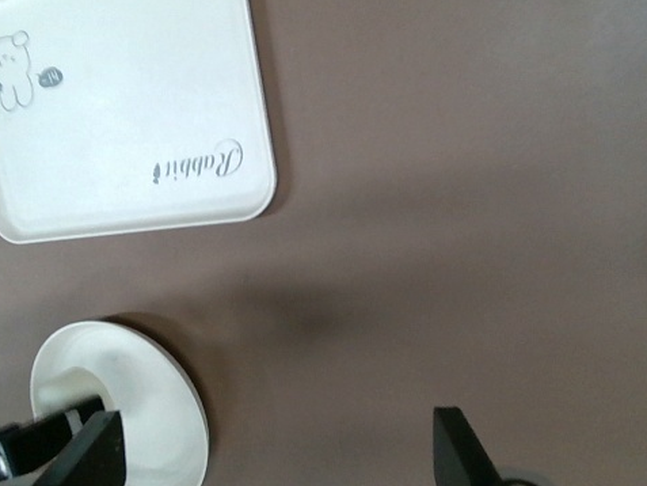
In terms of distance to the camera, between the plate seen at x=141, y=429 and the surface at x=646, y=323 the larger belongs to the plate seen at x=141, y=429.
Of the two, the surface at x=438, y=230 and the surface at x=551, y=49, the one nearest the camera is the surface at x=551, y=49.
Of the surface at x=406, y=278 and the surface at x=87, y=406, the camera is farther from the surface at x=87, y=406.
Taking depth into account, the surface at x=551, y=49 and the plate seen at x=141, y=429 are 47 cm apart.
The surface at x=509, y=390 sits 38 cm from the camera.
